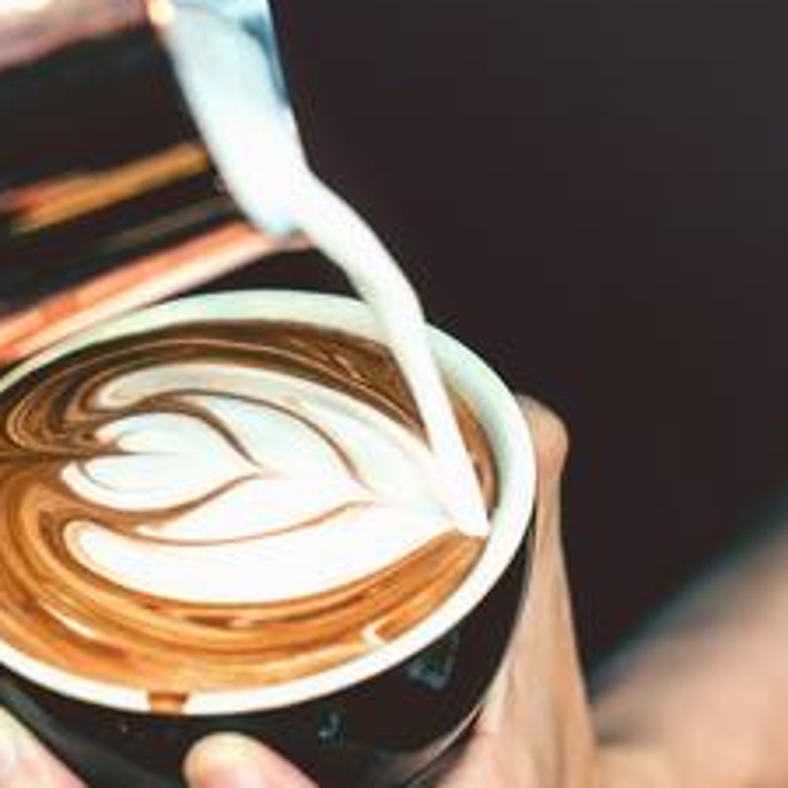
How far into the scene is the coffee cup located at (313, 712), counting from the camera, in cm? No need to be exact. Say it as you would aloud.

thirty-eight centimetres

